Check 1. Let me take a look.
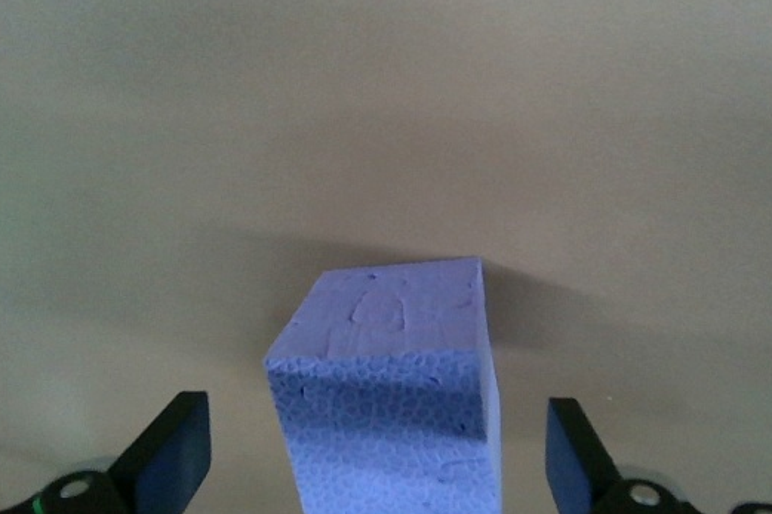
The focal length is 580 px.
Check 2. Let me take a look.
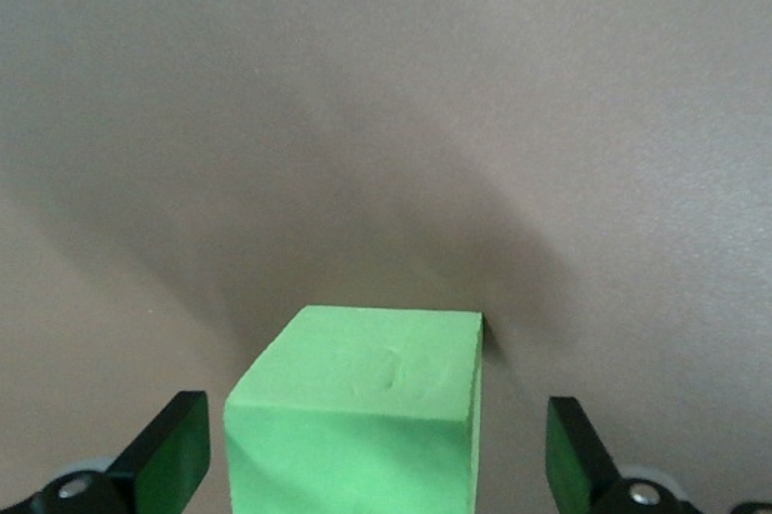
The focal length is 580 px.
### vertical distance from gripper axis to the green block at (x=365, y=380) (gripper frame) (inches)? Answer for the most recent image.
up: 0.9

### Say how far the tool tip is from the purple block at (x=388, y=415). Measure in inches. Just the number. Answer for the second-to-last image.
0.7

